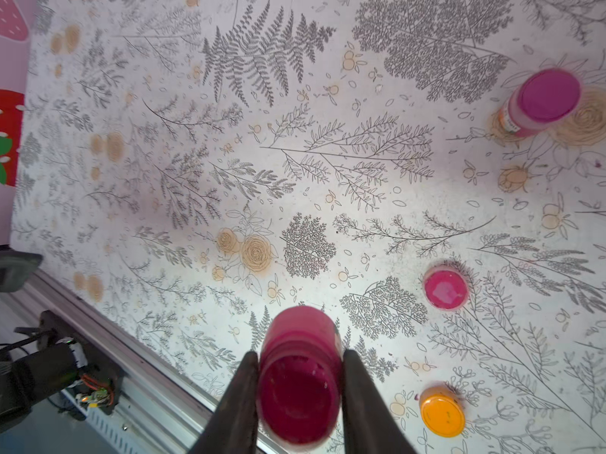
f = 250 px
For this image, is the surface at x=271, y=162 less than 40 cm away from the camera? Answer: yes
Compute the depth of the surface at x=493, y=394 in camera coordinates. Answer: 22.0 cm or so.
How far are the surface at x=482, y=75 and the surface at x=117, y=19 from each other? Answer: Just about 39.6 cm.
